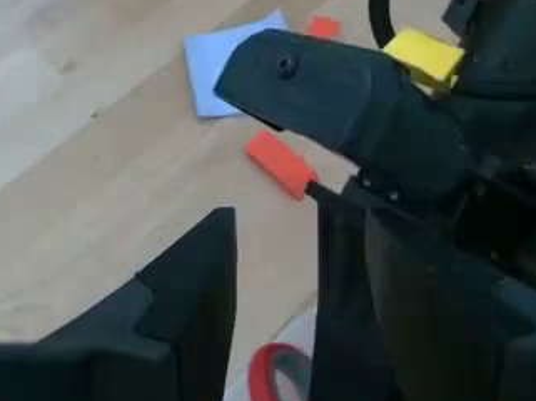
How far back from the lens is the orange block @ 289,169 in cm? Number only.
Answer: 33.6
